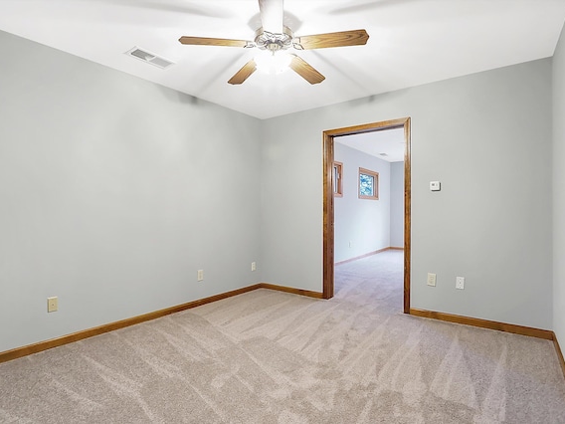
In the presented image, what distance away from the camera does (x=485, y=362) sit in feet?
7.39

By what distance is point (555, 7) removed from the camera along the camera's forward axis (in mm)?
2003

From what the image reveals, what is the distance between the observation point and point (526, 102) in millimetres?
2773

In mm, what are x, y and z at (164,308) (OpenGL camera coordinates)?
(-1244, -1012, -3257)

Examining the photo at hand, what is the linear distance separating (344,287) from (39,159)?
12.5 feet

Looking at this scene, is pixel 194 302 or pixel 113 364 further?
pixel 194 302

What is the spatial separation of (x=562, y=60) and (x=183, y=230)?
3554 millimetres

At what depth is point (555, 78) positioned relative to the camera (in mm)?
2530

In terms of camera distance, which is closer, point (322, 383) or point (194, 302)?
point (322, 383)

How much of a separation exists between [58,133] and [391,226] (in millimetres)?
8354

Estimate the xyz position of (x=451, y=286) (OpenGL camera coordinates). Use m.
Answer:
(1.67, -0.73, -3.12)

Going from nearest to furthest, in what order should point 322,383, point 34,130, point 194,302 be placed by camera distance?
1. point 322,383
2. point 34,130
3. point 194,302

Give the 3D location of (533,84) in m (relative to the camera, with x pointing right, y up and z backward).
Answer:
(2.18, 1.11, -2.74)

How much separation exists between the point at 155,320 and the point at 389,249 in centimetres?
717

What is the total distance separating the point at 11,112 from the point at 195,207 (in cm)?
179

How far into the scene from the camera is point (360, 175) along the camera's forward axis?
7.54 m

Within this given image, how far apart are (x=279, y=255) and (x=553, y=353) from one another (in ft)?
9.50

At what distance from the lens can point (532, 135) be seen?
275cm

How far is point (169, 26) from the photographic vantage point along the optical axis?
2182 mm

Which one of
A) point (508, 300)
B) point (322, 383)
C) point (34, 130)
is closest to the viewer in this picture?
point (322, 383)

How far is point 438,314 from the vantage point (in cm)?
316

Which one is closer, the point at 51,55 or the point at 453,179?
the point at 51,55

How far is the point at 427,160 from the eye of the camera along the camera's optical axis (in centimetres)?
326
